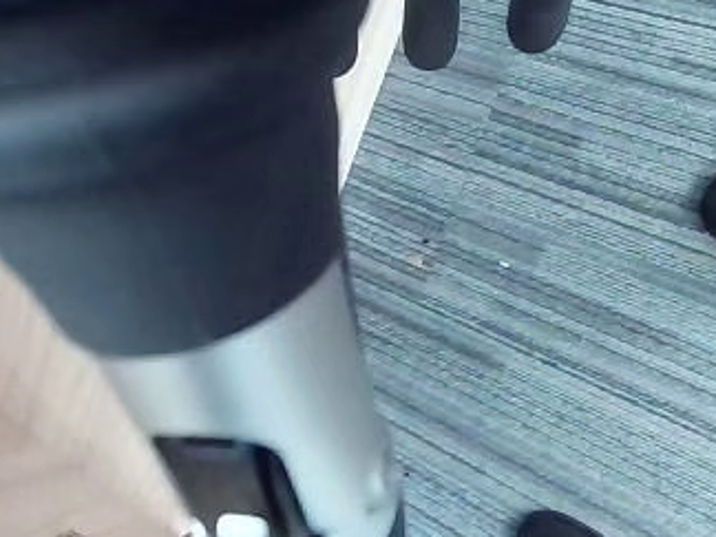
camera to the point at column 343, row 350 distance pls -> I'd say 2.8 in.
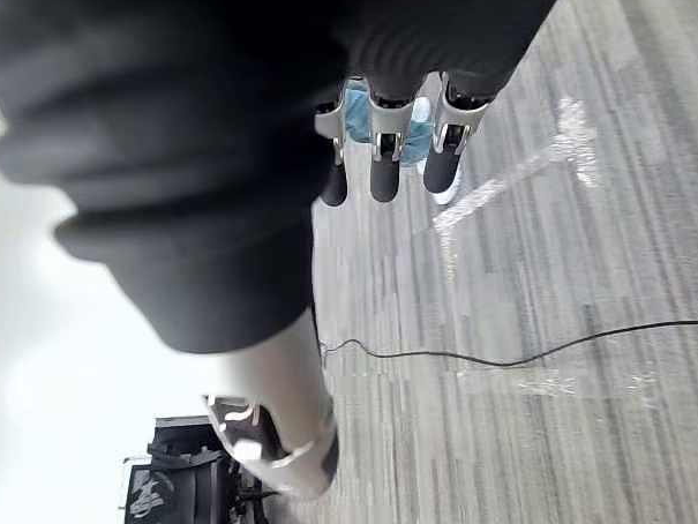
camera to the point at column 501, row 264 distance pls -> I'd say 34.7 in.
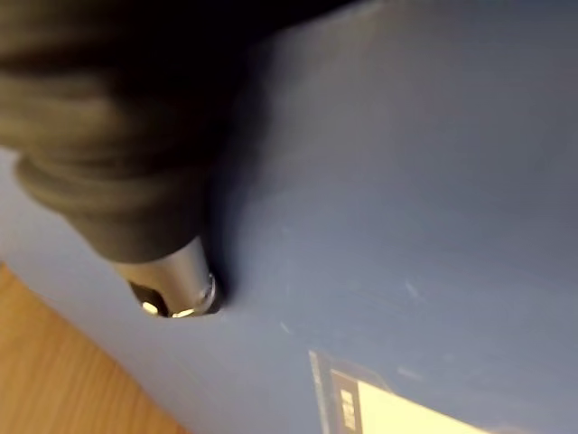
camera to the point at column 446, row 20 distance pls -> I'd say 1.7 in.
